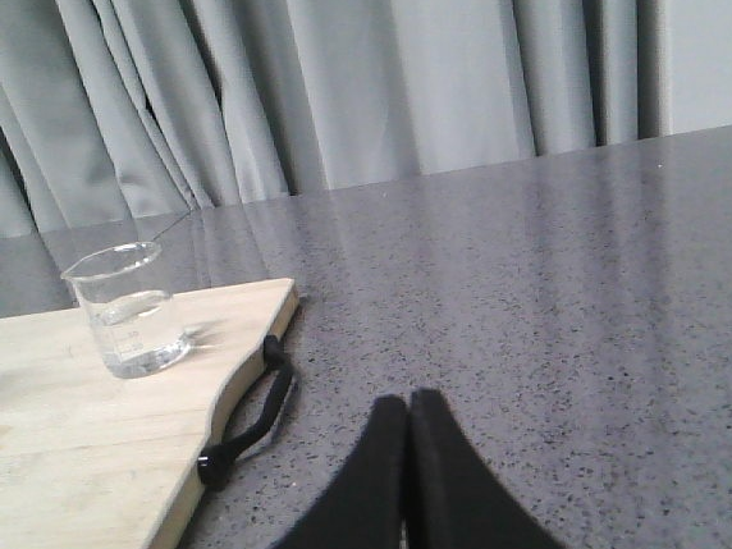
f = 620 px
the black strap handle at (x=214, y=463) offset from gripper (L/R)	80 millimetres to the left
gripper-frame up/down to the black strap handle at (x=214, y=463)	94 millimetres down
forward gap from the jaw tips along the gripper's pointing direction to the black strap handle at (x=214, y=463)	115 millimetres
